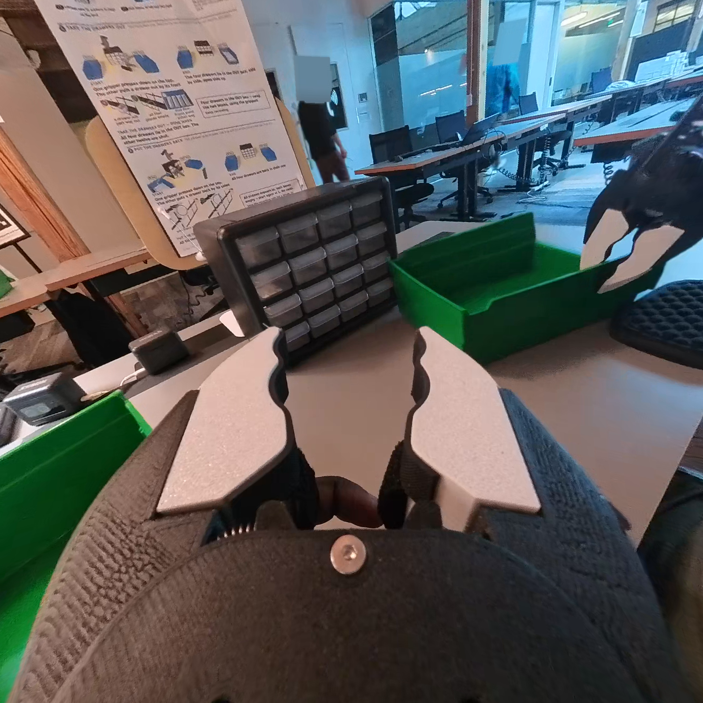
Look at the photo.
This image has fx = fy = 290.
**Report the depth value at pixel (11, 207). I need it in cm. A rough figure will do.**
202 cm

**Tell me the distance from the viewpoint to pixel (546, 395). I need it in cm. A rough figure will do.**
32 cm

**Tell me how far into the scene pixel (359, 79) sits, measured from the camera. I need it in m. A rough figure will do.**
4.75 m

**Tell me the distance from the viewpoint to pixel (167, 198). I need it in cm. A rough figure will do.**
49 cm

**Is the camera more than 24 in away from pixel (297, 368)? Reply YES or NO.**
NO

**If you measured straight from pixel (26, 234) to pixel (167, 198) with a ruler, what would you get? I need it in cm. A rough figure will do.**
244 cm

